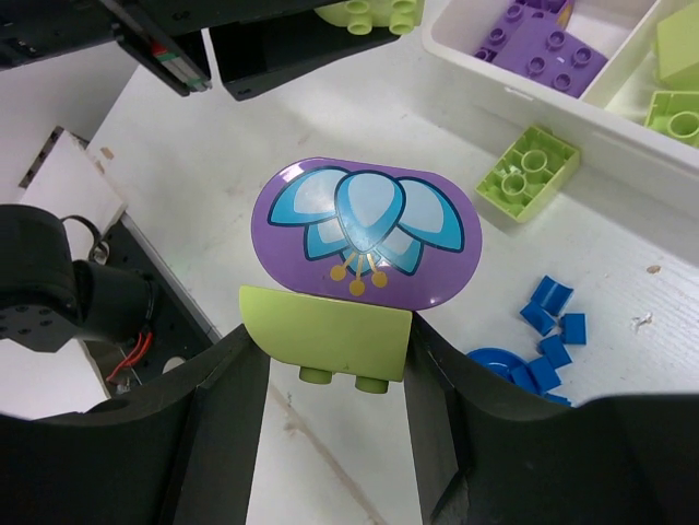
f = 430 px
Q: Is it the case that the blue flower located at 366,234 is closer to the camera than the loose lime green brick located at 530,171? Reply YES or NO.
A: YES
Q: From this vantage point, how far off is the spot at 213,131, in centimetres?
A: 40.3 centimetres
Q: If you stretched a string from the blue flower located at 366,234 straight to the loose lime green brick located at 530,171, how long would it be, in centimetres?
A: 15.5 centimetres
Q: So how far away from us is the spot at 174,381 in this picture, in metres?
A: 0.088 metres
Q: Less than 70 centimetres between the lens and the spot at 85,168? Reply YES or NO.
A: YES
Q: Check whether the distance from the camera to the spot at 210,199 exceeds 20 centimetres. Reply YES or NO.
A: YES
